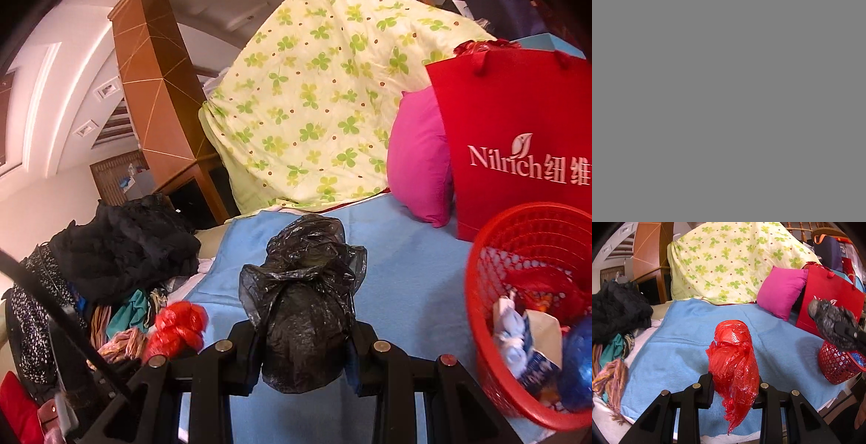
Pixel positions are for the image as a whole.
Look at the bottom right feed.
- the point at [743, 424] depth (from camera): 0.160 m
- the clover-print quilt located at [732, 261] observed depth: 0.852 m
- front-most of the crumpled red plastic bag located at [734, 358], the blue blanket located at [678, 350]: the crumpled red plastic bag
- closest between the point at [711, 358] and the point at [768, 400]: the point at [768, 400]
